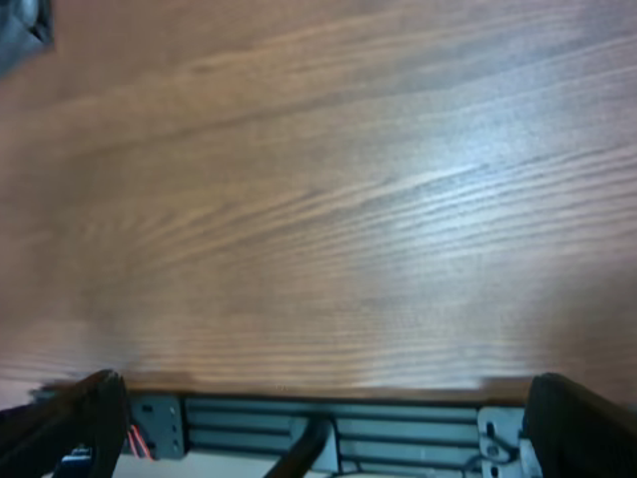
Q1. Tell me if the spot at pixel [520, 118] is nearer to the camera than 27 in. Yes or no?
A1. yes

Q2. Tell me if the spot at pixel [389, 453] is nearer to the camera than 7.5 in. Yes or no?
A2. no

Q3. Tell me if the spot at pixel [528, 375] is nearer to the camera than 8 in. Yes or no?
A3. no

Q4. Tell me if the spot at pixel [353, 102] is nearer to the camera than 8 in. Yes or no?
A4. no

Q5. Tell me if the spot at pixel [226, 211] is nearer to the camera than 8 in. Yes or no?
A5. no

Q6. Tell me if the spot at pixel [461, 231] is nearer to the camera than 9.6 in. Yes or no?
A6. no

